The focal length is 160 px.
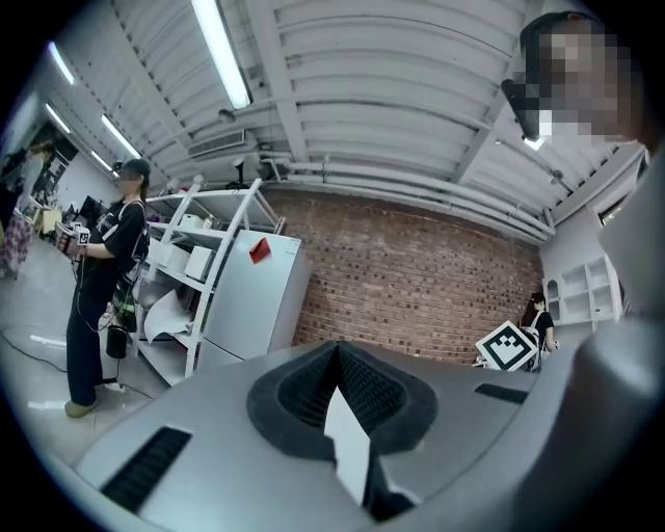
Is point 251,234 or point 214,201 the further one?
point 214,201

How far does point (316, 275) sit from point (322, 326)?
0.512m

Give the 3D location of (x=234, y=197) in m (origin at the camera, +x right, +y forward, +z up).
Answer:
(-0.930, 1.244, 0.616)

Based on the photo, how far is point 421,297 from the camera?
1.445m

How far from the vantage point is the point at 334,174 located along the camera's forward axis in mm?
1688

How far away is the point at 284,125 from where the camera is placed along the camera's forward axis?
4.188 feet

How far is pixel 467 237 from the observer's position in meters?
1.623

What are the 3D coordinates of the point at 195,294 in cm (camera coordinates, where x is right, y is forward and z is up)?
(-175.8, 158.6, -38.3)

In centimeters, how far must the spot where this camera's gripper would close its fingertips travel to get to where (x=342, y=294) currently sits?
143.4

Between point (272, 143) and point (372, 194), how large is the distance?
1.497m

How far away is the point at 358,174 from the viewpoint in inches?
64.49

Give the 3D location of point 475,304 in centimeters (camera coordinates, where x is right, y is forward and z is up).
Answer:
(154.0, 135.7, -44.7)

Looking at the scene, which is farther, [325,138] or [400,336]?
[325,138]

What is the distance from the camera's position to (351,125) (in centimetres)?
135.8

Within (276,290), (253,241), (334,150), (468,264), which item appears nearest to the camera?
(276,290)

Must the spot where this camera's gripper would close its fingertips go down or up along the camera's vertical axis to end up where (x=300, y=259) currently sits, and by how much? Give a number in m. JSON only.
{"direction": "up", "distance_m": 0.091}

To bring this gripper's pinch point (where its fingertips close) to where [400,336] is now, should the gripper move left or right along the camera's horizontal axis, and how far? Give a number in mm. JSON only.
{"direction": "right", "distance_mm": 611}

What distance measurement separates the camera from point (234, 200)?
1.280 metres

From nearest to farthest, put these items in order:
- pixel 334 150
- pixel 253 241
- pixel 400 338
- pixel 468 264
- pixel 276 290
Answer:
pixel 276 290, pixel 253 241, pixel 400 338, pixel 468 264, pixel 334 150

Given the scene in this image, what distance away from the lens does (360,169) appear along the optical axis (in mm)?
1480

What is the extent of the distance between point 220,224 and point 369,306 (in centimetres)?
215.6

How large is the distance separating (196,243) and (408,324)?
2.441 meters

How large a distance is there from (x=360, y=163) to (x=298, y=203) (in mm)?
954

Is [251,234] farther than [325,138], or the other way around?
[325,138]

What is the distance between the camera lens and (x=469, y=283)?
1440mm

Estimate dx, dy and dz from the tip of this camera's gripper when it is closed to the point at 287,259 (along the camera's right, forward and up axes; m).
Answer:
(-0.319, 0.889, 0.087)

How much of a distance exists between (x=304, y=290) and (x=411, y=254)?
1182 millimetres
